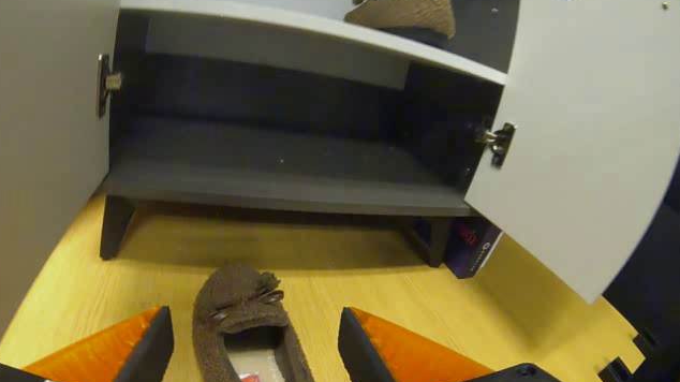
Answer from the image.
(1) Depth-wise, how much farther is the shoe cabinet at 280,171 than the spot at pixel 118,222? Roughly is fine.
Solution: 8 centimeters farther.
(2) I want to know how far the spot at pixel 76,288 is from the camera. Roughly is fine.
Solution: Roughly 27 centimeters from the viewpoint.
(3) is the spot at pixel 387,14 closer than 17 centimeters to the camera
Solution: Nope.
(4) How far into the scene is the spot at pixel 204,98, counting from the camera? Roughly is fine.
Solution: 52 centimeters from the camera.
(5) Give me the depth of the spot at pixel 533,46. Roughly is fine.
Solution: Close to 35 centimeters.
